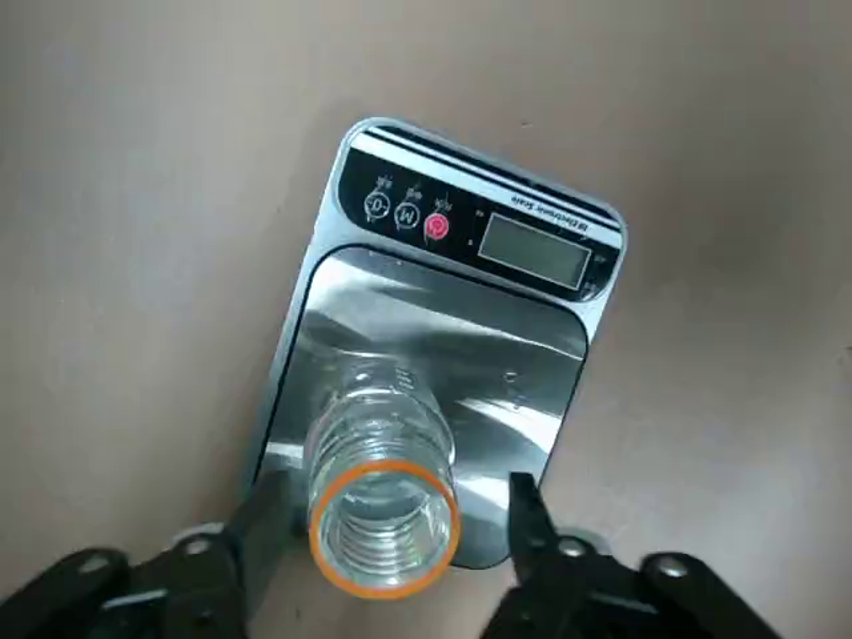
From where this photo was taken, how far away is the bottle at column 384, row 486, in cm?

16 cm

